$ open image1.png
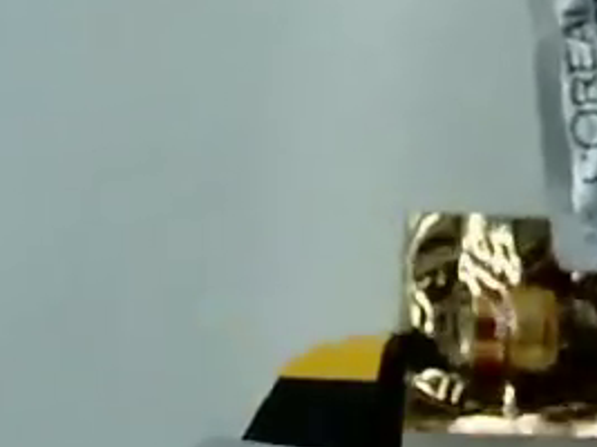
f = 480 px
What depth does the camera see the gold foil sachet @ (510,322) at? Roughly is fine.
12 cm.
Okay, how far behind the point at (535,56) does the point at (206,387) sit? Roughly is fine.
3 cm.
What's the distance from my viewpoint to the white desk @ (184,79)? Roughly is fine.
18 cm.
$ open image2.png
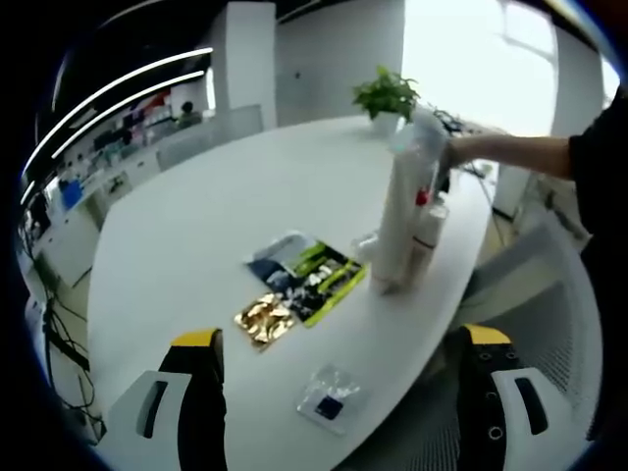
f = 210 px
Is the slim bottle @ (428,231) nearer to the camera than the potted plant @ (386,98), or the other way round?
The slim bottle.
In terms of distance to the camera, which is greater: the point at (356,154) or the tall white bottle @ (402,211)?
The point at (356,154).
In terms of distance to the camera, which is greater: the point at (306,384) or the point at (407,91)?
The point at (407,91).
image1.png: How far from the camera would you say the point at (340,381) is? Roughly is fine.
9 cm.
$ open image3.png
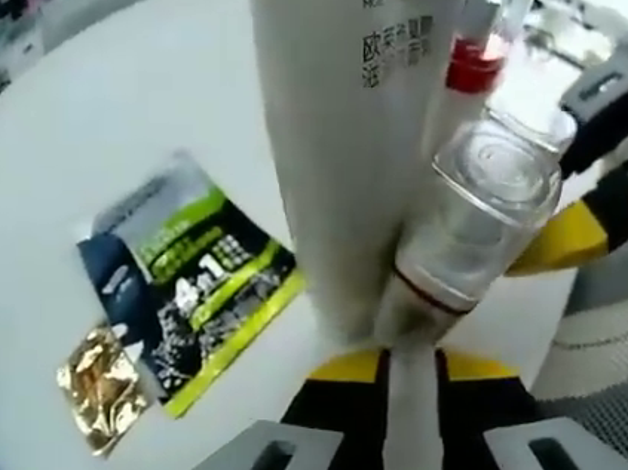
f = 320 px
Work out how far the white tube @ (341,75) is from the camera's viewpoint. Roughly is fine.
4 cm.
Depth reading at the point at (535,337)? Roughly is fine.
15 cm.
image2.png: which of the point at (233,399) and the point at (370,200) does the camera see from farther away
The point at (370,200).
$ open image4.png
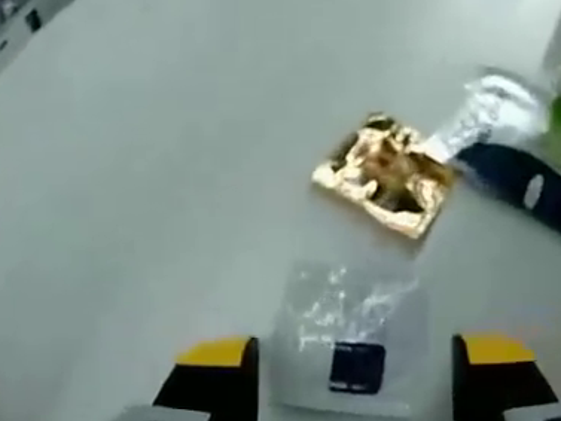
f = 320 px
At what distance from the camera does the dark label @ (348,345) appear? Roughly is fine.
12 cm.
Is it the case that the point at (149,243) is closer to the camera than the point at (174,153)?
Yes.
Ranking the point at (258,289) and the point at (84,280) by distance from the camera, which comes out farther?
The point at (84,280).
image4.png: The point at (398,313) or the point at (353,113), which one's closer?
The point at (398,313).
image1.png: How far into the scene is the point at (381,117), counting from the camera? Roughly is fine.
14 cm.
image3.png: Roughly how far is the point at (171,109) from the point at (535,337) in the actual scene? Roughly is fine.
36 cm.
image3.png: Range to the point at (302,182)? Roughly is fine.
6 cm.
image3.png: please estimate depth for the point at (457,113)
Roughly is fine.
8 cm.
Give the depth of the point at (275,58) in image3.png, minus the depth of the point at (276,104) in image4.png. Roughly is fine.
-15 cm.
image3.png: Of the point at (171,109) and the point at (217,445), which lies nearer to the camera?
The point at (217,445).
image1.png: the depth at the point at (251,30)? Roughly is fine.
17 cm.
